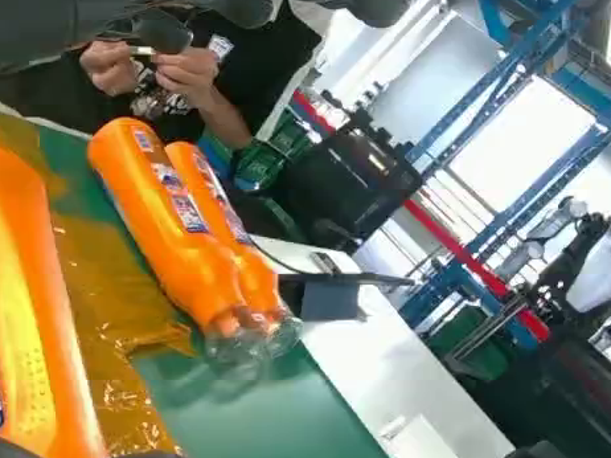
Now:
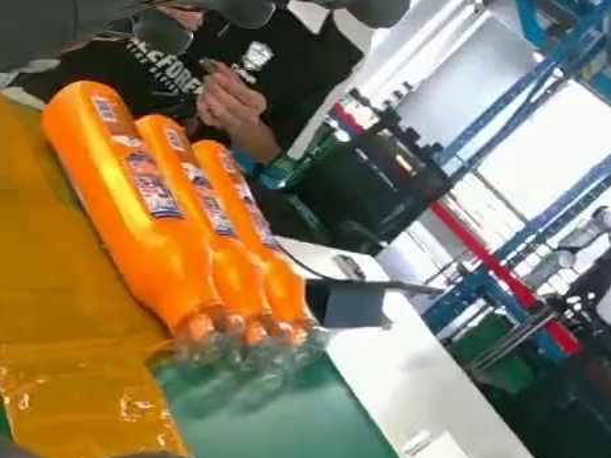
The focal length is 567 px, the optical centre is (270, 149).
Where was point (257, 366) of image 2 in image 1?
[233, 356]
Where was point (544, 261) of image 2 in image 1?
[514, 252]
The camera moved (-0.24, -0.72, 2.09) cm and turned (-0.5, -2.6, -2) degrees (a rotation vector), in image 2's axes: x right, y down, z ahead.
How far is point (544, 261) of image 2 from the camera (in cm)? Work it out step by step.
In image 1: (514, 252)
Lens distortion: small
With the camera's turn undone = (514, 252) rotated by (0.5, 2.6, 2) degrees = (541, 258)
Parallax in x = 541 - 544 = -3 px, too small to triangulate
Depth by eye: about 266.1 cm
